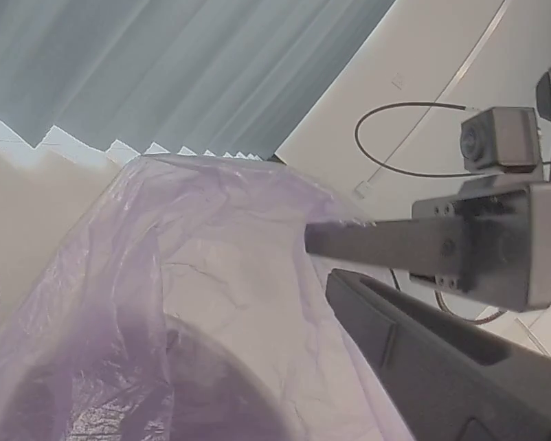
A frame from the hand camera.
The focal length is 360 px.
### Checking: how far is the spot at (288,81) from my camera right now?
A. 287.4 centimetres B. 151.0 centimetres
B

### Checking: how far is the spot at (288,123) from my camera right now?
A. 299.4 centimetres B. 211.3 centimetres
B

### Checking: how far is the spot at (357,135) from my camera right now?
A. 231.5 centimetres B. 388.3 centimetres C. 138.0 centimetres
A

### Checking: how far is the spot at (131,123) from my camera right now?
A. 185.8 centimetres B. 122.9 centimetres C. 81.3 centimetres
C

